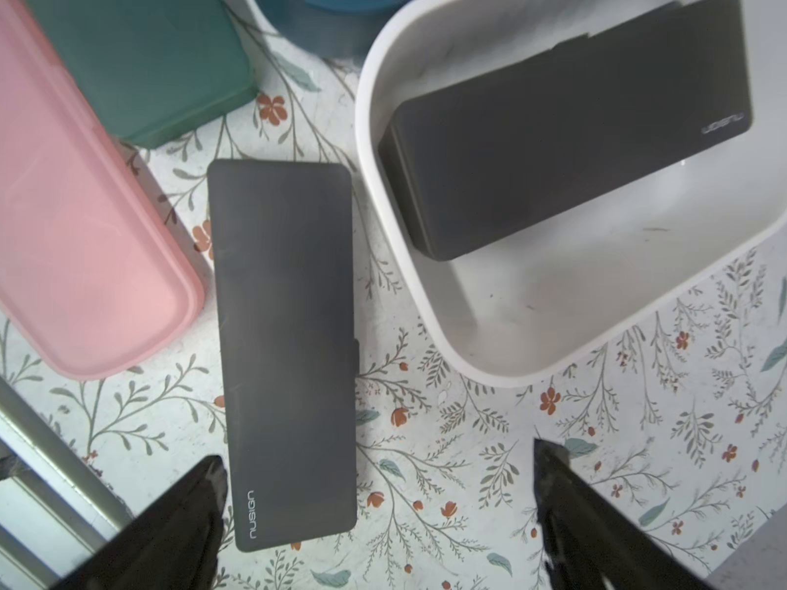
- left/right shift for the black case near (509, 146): 6.3cm to the right
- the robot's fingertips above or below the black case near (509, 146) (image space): below
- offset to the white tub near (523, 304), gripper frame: 9.6cm to the right, then 2.0cm down, then 13.4cm forward
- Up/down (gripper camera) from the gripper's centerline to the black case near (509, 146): up
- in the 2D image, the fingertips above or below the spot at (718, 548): above
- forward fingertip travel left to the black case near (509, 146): 11.4cm
